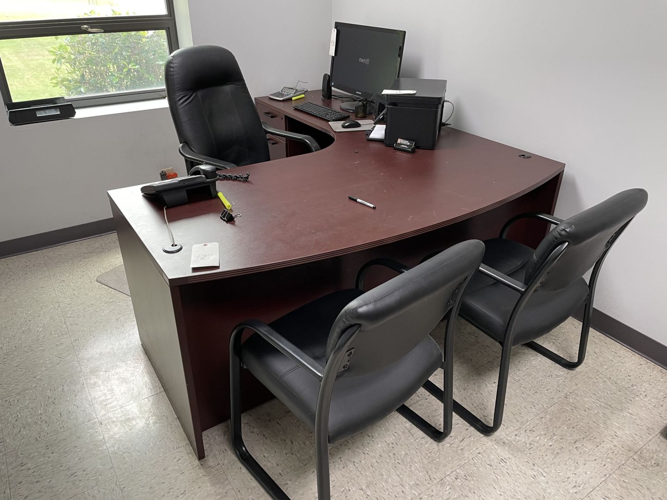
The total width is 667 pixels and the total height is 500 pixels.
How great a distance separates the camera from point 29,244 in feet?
9.93

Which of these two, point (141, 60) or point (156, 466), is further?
point (141, 60)

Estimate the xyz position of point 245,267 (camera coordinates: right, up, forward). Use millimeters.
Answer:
(-252, -51, 1398)

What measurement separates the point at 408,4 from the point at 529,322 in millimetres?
2066

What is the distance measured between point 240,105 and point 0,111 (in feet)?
4.40

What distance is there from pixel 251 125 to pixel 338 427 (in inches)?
74.8

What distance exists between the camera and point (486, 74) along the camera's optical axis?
254 centimetres

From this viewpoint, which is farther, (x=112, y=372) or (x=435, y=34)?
(x=435, y=34)

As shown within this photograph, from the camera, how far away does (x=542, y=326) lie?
67.8 inches

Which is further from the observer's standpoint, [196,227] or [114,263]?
[114,263]

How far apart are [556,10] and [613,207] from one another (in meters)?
1.18

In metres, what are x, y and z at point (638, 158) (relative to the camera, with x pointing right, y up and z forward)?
(1.27, 0.38, 2.03)

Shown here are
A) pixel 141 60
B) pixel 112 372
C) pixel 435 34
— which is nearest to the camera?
pixel 112 372

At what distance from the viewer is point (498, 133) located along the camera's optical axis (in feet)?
8.42

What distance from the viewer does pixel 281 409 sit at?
1.96 meters

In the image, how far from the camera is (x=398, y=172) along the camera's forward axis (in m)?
2.12

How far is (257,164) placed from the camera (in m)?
2.20

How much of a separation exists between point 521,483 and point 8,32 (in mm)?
3448

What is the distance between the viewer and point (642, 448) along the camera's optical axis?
1795 millimetres

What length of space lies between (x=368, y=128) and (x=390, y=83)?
1.11 feet

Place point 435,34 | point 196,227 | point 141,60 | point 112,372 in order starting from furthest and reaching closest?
1. point 141,60
2. point 435,34
3. point 112,372
4. point 196,227

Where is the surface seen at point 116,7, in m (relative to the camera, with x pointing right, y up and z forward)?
(-1.39, 1.55, 3.12)

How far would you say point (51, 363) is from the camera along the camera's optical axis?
7.09 ft
